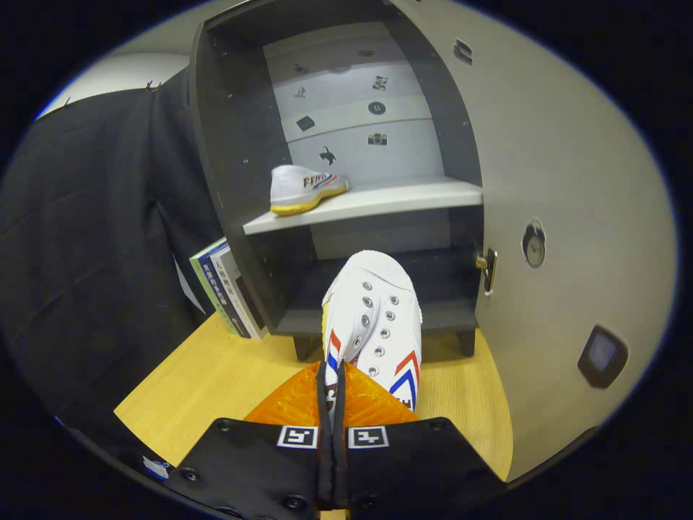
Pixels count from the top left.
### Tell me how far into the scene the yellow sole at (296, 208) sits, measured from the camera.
28.6 cm

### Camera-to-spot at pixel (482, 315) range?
29.4 cm

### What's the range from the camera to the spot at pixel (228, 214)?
29.2 cm

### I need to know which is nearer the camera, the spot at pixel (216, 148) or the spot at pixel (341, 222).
the spot at pixel (216, 148)

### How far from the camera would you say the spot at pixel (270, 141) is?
40.8 cm

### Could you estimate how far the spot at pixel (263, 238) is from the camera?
37.6 cm

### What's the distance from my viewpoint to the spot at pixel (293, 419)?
7.5 cm

